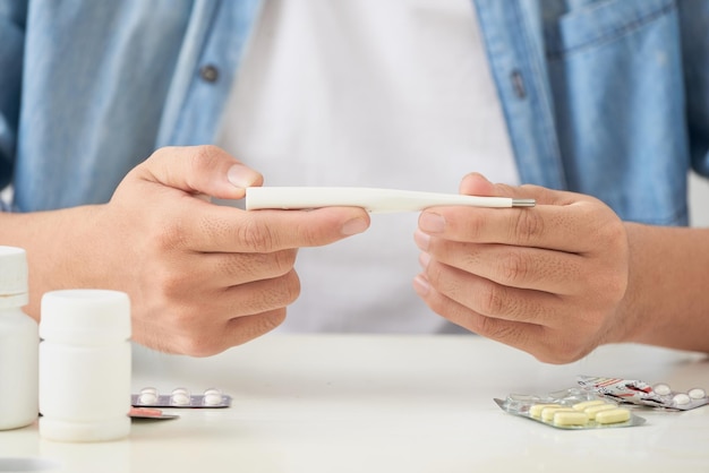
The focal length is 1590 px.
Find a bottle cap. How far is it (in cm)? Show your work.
Position in the image: (85, 316)
Edge pixels: (41, 317), (129, 316)
Size in the image = √((129 − 41)² + (317 − 316)²) = 88 px
True size ≈ 3.8 cm
Distance from the camera = focal length × true size ÷ size in the image = 1590 × 3.8 ÷ 88 = 68.7 cm
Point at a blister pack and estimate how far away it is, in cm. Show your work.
Position in the image: (570, 410)
Edge pixels: (495, 402), (643, 419)
Size in the image = √((643 − 495)² + (419 − 402)²) = 149 px
True size ≈ 7.0 cm
Distance from the camera = focal length × true size ÷ size in the image = 1590 × 7.0 ÷ 149 = 74.7 cm
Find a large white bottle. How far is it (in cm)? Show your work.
Position in the image: (85, 366)
Edge pixels: (84, 440), (86, 290)
Size in the image = √((86 − 84)² + (440 − 290)²) = 150 px
True size ≈ 6.5 cm
Distance from the camera = focal length × true size ÷ size in the image = 1590 × 6.5 ÷ 150 = 68.9 cm
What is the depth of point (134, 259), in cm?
81.5
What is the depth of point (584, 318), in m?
0.818
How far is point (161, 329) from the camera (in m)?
0.828
